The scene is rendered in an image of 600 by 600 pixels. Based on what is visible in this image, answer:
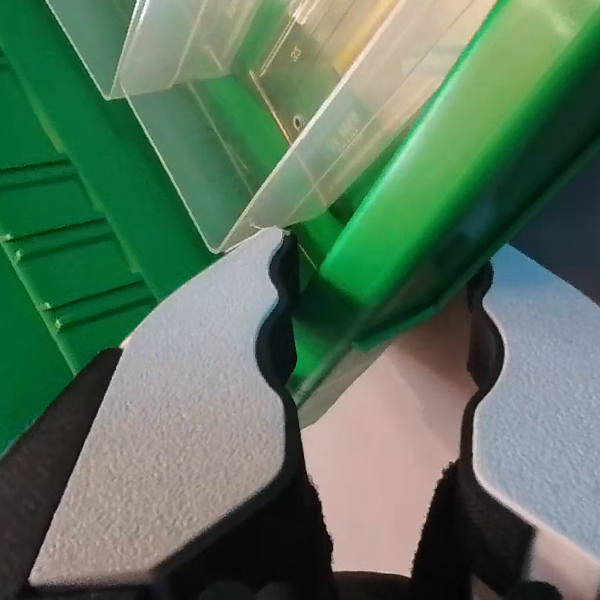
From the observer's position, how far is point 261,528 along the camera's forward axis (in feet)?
0.23

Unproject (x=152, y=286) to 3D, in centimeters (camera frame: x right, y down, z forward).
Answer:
(-4.2, -0.4, 18.3)

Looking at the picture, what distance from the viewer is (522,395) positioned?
0.08 meters

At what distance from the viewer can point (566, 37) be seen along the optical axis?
0.208ft

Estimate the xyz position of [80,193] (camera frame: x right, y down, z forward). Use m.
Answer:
(-0.064, -0.032, 0.188)

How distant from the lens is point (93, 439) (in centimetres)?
8.3

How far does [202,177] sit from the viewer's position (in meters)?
0.18

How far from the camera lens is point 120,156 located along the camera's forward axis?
7.83 inches

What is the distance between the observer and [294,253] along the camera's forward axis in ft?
0.40

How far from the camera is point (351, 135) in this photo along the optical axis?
0.13 metres

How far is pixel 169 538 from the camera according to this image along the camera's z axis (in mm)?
69
